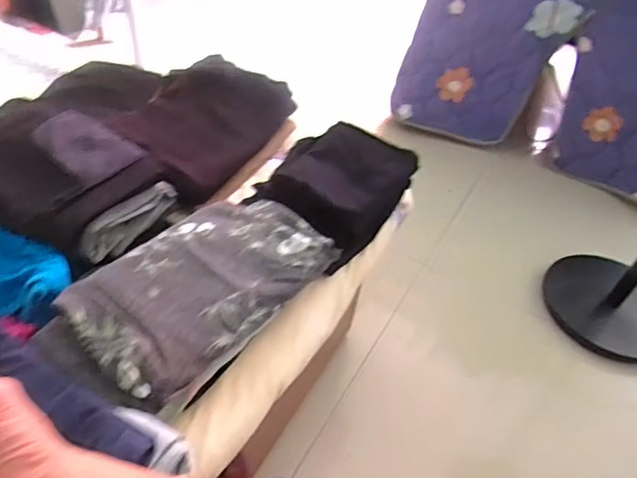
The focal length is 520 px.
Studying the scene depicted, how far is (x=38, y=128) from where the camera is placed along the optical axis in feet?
2.456

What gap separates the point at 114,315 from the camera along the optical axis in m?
0.549

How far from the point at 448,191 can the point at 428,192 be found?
7.9cm

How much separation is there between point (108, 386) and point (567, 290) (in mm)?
1329

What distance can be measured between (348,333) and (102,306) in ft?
2.527

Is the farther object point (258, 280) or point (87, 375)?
point (258, 280)

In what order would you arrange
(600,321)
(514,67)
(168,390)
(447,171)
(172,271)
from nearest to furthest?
1. (168,390)
2. (172,271)
3. (600,321)
4. (514,67)
5. (447,171)

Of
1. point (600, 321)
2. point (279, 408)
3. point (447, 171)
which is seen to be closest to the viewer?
point (279, 408)

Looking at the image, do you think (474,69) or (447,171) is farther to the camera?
(447,171)

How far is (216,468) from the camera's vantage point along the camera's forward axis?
0.555m

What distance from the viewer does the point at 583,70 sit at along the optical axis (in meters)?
1.675

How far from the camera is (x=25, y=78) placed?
3.735 ft

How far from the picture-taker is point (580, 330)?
4.933ft

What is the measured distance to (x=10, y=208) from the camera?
2.258 ft

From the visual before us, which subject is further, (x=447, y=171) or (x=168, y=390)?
(x=447, y=171)

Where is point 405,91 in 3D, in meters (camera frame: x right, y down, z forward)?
(0.324, -0.552, 1.968)

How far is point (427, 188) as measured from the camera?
210.4cm

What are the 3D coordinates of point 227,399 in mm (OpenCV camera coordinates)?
(-104, 183, 589)

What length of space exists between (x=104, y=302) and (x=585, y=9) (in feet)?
5.179

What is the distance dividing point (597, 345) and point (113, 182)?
1.378 m

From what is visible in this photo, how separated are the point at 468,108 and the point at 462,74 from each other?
0.453 feet

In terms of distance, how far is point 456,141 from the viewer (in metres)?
2.019

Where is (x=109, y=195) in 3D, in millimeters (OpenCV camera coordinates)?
(-282, -59, 691)
